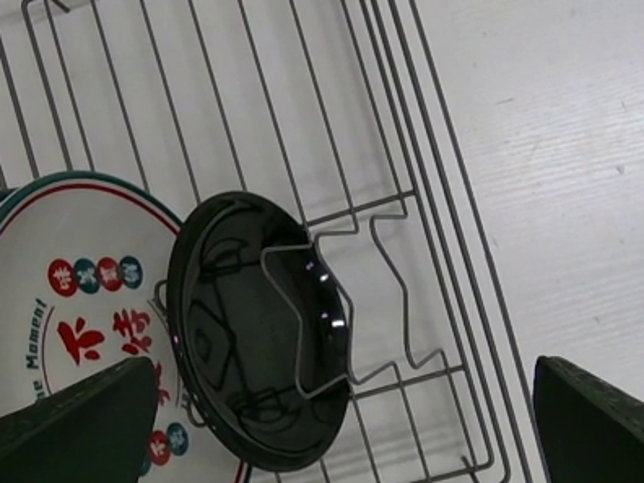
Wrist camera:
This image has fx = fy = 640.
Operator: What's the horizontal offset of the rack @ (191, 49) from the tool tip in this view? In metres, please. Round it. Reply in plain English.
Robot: 0.11 m left or so.
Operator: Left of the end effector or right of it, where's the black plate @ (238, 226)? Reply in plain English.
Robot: Left, that's it.
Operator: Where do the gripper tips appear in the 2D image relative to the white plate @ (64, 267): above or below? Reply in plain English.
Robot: In the 2D image, the gripper tips are below the white plate @ (64, 267).
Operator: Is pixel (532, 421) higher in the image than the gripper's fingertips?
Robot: No.
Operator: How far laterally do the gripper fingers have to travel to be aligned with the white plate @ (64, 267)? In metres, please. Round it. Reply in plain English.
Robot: Roughly 0.14 m left for the white plate @ (64, 267).
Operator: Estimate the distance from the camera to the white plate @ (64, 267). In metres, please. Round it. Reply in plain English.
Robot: The depth is 0.30 m.
